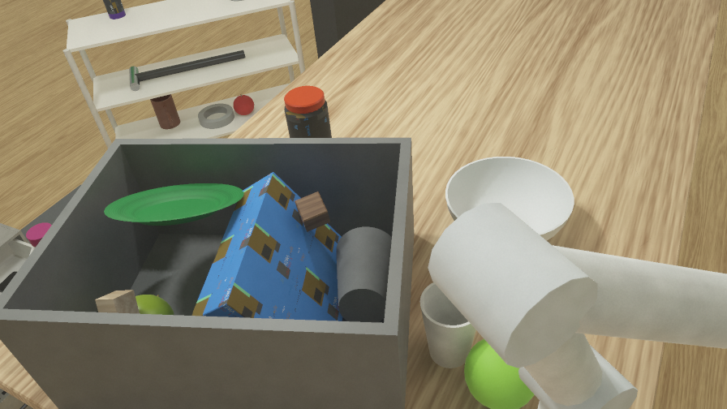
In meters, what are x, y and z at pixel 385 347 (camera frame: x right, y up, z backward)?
(0.019, -0.129, -0.512)

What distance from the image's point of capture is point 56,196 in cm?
249.3

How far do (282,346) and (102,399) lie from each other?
0.837ft

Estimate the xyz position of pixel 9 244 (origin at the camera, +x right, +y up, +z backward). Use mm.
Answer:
(-994, -113, -1598)

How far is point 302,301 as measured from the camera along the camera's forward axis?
25.07 inches

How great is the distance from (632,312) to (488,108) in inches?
31.88

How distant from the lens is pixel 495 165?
85.7cm

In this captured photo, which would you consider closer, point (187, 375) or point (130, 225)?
point (187, 375)

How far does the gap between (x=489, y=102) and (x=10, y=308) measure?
835mm

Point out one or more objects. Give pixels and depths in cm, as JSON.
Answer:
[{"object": "plate", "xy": [174, 204], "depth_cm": 72.2}, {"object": "cube", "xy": [118, 303], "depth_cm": 63.6}, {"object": "bowl", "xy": [514, 190], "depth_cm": 85.8}]

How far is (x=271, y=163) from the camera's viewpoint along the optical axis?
755 millimetres

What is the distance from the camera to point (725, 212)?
82.82 inches

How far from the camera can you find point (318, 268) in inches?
27.06

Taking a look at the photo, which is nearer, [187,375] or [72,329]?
[72,329]

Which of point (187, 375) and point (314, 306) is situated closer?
point (187, 375)

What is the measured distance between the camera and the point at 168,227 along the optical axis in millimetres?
859

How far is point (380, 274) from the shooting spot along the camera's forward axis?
64.0 cm

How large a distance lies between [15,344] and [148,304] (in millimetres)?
143
